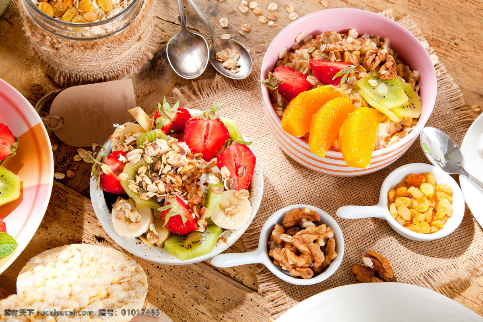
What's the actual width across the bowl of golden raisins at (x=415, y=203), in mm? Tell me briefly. The breadth of the bowl of golden raisins at (x=415, y=203) is about 65 mm.
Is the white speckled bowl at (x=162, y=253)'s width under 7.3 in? yep
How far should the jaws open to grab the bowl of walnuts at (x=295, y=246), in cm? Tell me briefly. Width-wise, the bowl of walnuts at (x=295, y=246) comes in at 6.7 cm.
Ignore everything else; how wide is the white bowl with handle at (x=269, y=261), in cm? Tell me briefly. The white bowl with handle at (x=269, y=261) is roughly 6.1 cm across.
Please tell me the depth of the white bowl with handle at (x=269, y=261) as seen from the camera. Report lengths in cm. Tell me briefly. Along the camera's viewing axis, the white bowl with handle at (x=269, y=261) is 43.3 cm out.
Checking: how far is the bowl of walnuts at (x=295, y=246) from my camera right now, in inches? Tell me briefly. In camera coordinates, the bowl of walnuts at (x=295, y=246) has a depth of 16.9 in.
